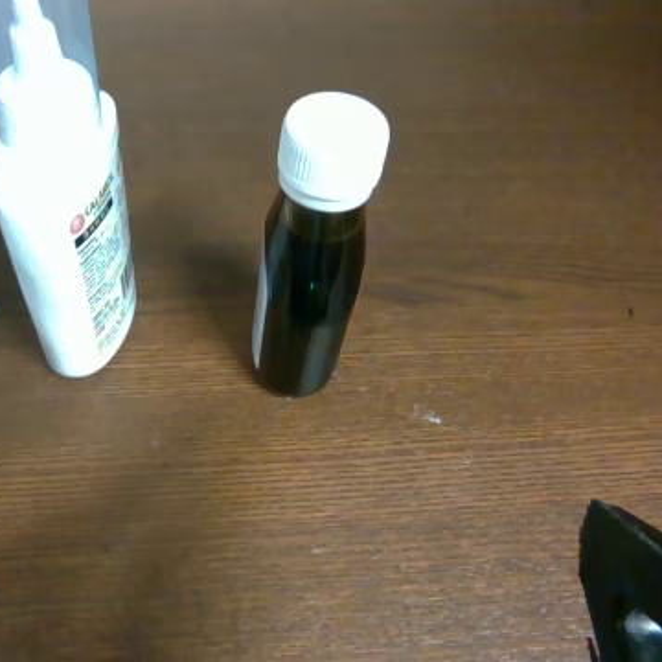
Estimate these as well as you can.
The forward offset of the dark bottle at column 335, row 136 from the gripper's fingertips along the tool axis is ninety-eight millimetres.
To grasp the white bottle at column 54, row 173, the jaws have to slide left.
Depth aside, aligning with the dark bottle at column 335, row 136 needs a move of twenty-four millimetres to the right and fifty-one millimetres up.
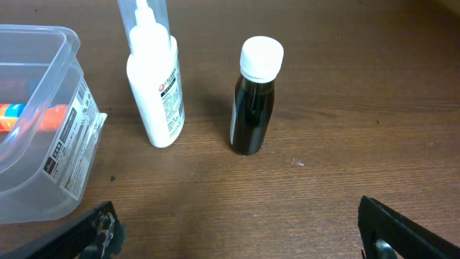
The forward offset of the white bottle at column 152, row 67 from the gripper's fingertips along the tool axis is ninety-eight millimetres.
To grasp the dark bottle at column 262, row 52, the jaws have to slide right.
Depth aside, aligning with the white bottle at column 152, row 67 needs a move of fifty-five millimetres to the left and forty-two millimetres up.
